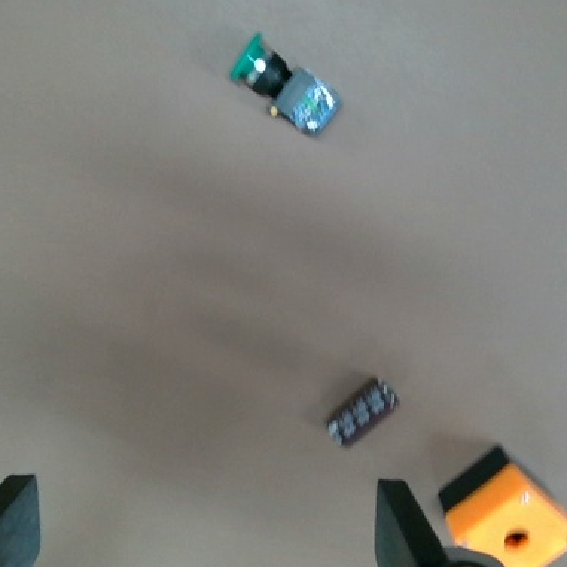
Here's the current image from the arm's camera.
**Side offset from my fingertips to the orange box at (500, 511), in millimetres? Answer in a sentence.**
Centering the tool tip on the orange box at (500, 511) calls for a sideways translation of 219 mm to the right.

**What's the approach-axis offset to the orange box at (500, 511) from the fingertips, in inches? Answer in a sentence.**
The fingertips would draw even with the orange box at (500, 511) after a forward move of 11.3 in.

